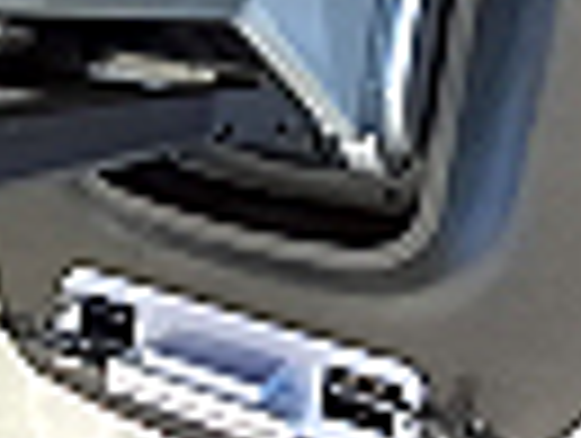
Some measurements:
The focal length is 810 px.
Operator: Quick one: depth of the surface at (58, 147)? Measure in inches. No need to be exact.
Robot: approximately 8 in
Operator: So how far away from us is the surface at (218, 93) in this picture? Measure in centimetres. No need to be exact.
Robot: approximately 27 cm
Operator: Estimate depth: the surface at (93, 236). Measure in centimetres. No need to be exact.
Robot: approximately 49 cm
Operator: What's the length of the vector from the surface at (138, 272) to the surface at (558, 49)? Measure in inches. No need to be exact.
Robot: approximately 10 in
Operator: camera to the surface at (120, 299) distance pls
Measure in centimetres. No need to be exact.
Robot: approximately 48 cm
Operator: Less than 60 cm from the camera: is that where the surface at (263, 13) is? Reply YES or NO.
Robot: YES
